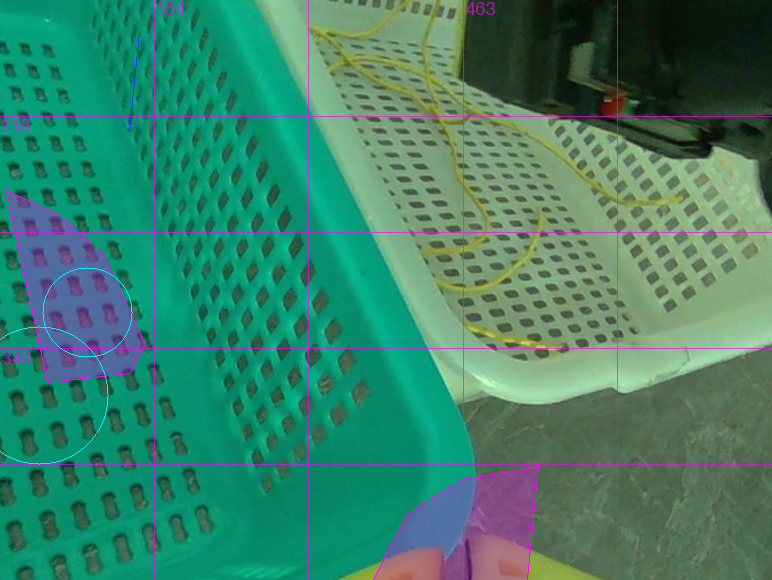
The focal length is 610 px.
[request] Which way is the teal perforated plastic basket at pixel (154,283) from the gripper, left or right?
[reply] Left
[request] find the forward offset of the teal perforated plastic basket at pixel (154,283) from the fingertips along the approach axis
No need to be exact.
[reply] 7 inches
